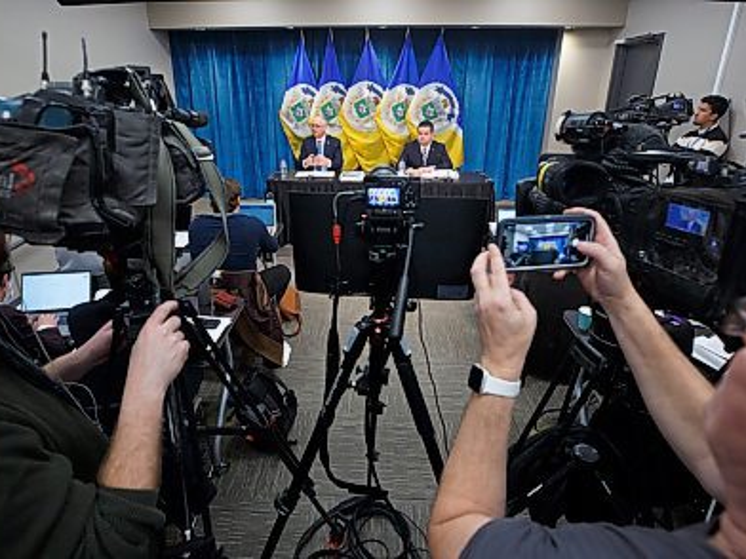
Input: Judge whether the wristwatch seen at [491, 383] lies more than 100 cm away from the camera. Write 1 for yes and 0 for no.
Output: 0
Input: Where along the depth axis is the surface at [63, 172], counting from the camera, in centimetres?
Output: ~71.4 cm.
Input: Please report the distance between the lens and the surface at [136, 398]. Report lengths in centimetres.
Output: ~79.2 cm.
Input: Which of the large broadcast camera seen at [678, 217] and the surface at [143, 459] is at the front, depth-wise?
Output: The surface at [143, 459].
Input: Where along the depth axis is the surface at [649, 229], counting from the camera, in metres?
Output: ~1.163 m.
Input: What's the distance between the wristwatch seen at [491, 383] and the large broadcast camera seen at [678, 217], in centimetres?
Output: ~69.8 cm.
